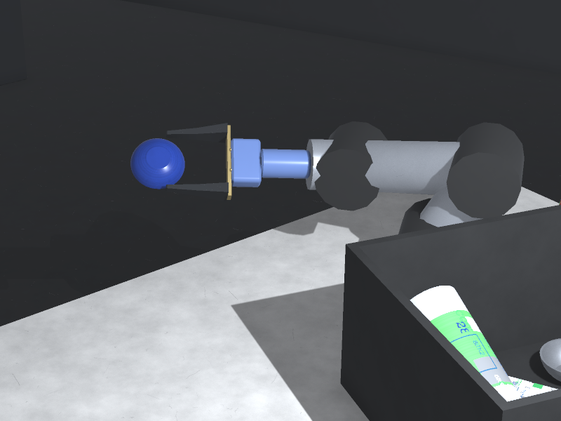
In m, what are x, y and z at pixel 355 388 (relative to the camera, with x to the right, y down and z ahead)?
(0.101, 0.241, 1.705)

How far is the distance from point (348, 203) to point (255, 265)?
0.20m

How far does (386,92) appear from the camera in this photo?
14.951 ft

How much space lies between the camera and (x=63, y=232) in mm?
3549

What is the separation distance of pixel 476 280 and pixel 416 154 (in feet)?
0.76

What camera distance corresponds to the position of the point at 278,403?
1.71 meters

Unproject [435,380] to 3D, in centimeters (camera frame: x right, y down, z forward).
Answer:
(18.1, 19.8, 146.5)

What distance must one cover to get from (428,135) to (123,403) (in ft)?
8.69

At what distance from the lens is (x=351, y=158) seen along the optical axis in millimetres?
1923

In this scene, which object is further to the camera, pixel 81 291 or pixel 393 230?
pixel 81 291

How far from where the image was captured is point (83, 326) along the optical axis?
6.171 feet

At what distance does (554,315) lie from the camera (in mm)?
1836

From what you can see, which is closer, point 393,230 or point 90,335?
point 90,335

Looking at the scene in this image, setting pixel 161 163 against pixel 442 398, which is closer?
pixel 442 398

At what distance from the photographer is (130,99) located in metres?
4.46

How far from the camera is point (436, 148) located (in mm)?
1864

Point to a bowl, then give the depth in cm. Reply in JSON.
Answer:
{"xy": [157, 163], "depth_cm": 193.4}

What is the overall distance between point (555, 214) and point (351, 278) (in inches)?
12.49
